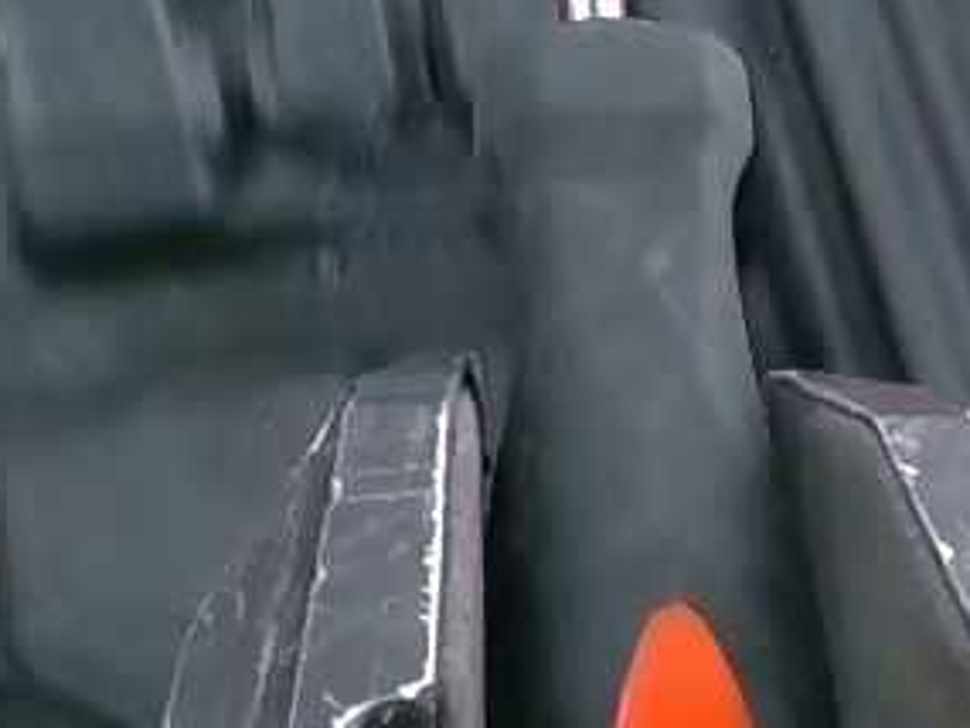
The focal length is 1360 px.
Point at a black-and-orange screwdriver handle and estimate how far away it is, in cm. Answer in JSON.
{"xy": [631, 491], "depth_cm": 8.7}
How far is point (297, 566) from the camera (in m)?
0.069
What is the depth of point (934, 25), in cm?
14.7
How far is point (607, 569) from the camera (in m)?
0.085
